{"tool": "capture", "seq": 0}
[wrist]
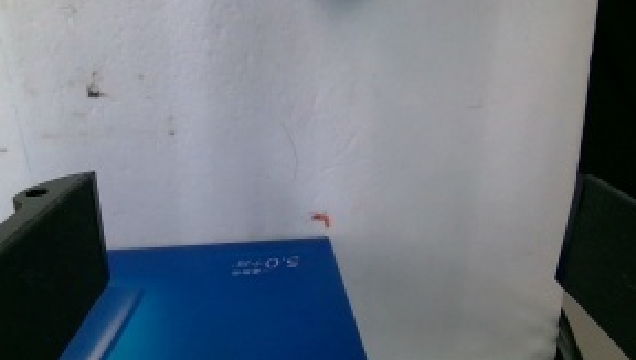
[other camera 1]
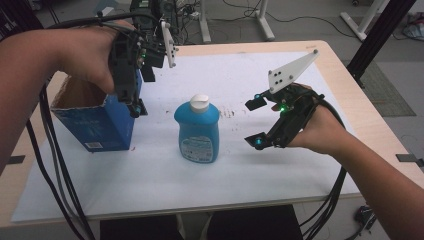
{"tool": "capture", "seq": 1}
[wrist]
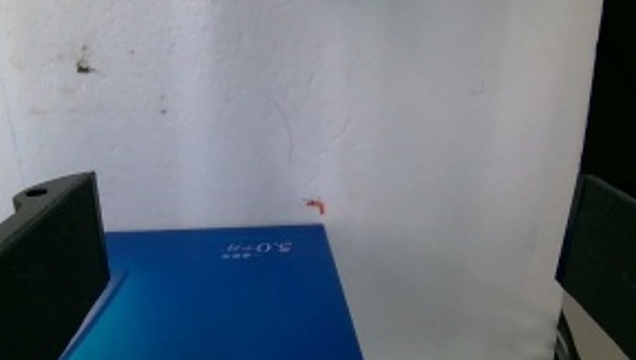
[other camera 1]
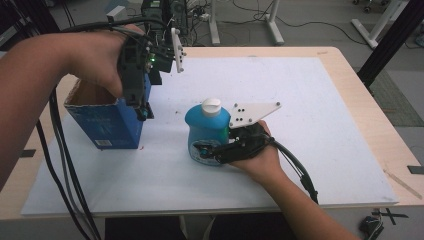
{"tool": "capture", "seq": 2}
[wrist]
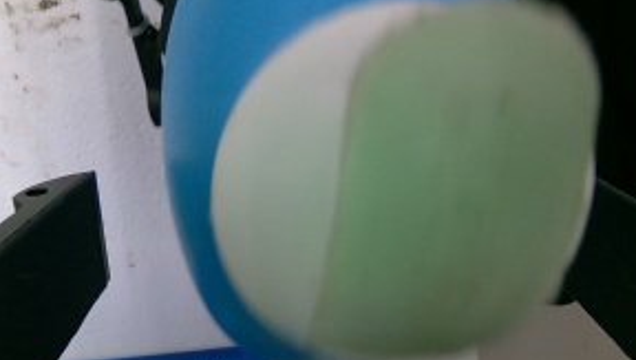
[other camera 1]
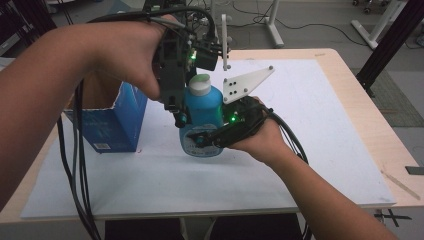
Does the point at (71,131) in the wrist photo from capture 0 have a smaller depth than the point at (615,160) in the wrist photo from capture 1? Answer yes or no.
yes

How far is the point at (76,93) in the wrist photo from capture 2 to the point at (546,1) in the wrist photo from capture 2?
32.9 cm

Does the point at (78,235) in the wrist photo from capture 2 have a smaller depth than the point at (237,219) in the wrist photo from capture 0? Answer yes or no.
yes

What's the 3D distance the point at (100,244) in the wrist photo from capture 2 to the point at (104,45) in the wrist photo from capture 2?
20.4 cm

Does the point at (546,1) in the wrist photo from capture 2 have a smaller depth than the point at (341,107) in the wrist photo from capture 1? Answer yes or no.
no

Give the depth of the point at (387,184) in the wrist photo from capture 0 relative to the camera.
26.5 cm

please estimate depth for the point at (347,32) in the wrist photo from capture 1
23.5 cm

